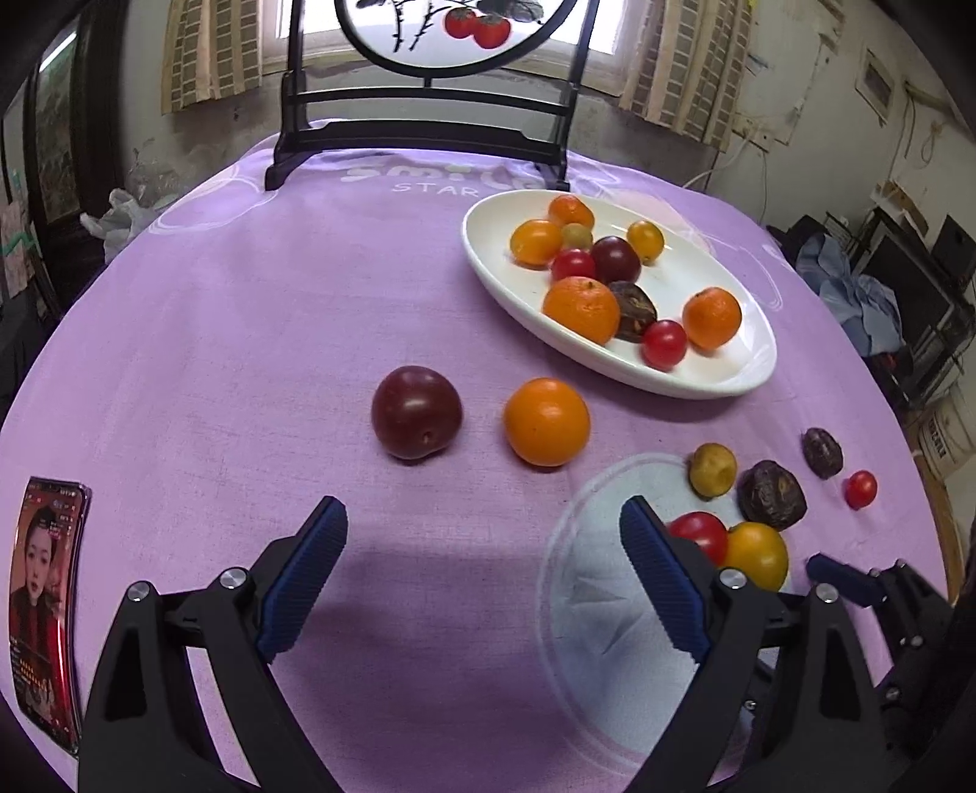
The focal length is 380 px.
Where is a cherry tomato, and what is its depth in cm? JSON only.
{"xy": [665, 342], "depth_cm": 19.7}
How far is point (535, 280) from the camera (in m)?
0.25
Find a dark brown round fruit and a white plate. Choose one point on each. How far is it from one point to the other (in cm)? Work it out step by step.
Dark brown round fruit: pixel (418, 414), depth ≈ 14.3 cm
White plate: pixel (682, 271), depth ≈ 30.6 cm
Gap in the image plane ≈ 25.2 cm
Depth gap = 30.6 - 14.3 = 16.3 cm
Distance = sqrt(gap in the image plane^2 + depth gap^2) = sqrt(25.2^2 + 16.3^2) = 30.0 cm
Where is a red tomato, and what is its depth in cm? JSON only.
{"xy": [699, 527], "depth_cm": 13.4}
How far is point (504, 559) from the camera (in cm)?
14.1
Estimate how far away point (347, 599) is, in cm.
12.1
